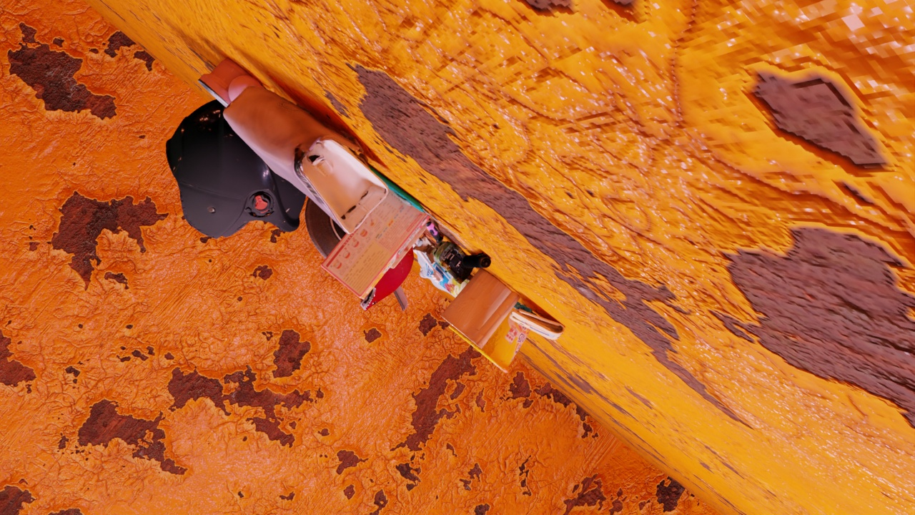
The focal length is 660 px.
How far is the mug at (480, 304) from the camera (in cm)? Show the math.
Endpoints: (500, 281), (459, 333)
True size ≈ 10.8 cm
Apparent size = √((500 - 459)² + (333 - 281)²) = 66 px
Distance from the camera = focal length × true size / apparent size = 660 × 10.8 / 66 = 108.0 cm
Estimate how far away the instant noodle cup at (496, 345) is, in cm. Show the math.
Endpoints: (448, 322), (508, 368)
True size ≈ 13.9 cm
Apparent size = √((508 - 448)² + (368 - 322)²) = 76 px
Distance from the camera = focal length × true size / apparent size = 660 × 13.9 / 76 = 120.7 cm
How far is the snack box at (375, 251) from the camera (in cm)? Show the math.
Endpoints: (412, 206), (340, 282)
True size ≈ 15.1 cm
Apparent size = √((412 - 340)² + (282 - 206)²) = 105 px
Distance from the camera = focal length × true size / apparent size = 660 × 15.1 / 105 = 94.9 cm
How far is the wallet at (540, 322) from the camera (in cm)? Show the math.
Endpoints: (510, 314), (562, 333)
True size ≈ 8.8 cm
Apparent size = √((562 - 510)² + (333 - 314)²) = 55 px
Distance from the camera = focal length × true size / apparent size = 660 × 8.8 / 55 = 105.6 cm
